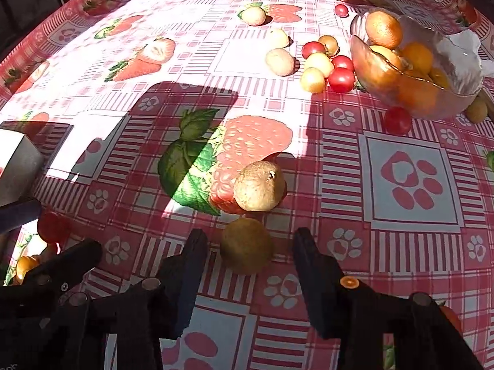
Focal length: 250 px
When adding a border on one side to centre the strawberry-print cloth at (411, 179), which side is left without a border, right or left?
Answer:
left
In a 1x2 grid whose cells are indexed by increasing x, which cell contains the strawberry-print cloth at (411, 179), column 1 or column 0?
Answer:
column 1
